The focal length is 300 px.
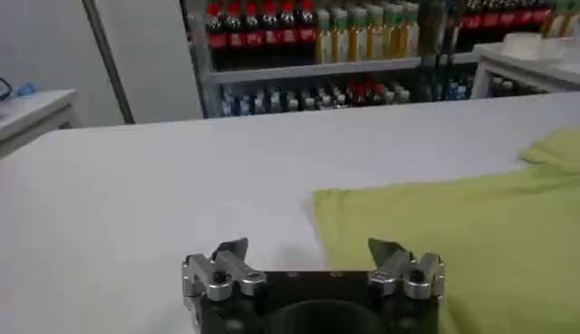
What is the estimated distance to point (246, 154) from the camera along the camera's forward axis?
465mm

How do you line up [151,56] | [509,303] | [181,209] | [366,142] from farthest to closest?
[151,56]
[366,142]
[181,209]
[509,303]

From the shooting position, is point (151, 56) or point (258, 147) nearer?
point (258, 147)

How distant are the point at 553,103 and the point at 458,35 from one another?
0.70m

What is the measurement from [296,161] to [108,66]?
1767 mm

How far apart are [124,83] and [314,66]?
1.25 m

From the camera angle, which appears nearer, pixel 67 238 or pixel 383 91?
pixel 67 238

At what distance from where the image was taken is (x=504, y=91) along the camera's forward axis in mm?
1310

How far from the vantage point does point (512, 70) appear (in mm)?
935

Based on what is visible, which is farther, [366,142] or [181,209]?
[366,142]

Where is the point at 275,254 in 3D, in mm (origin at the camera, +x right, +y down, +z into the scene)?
(-12, 85, 293)

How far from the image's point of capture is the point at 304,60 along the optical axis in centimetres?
121.9

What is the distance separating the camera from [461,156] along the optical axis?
417 millimetres

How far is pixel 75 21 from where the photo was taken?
1.61 m

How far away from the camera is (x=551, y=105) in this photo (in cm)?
53.8

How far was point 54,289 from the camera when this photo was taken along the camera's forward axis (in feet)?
0.89

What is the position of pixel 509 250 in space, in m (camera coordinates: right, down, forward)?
(0.195, 0.073, 0.261)

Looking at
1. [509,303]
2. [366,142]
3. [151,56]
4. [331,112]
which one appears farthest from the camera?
[151,56]

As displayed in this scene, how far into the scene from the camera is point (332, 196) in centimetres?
34.2

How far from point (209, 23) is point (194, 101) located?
788 mm

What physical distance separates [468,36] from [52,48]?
213.1 centimetres

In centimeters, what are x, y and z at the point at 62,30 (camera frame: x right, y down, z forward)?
(-123.9, -75.3, 163.0)

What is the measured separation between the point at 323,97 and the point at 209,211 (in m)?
1.04
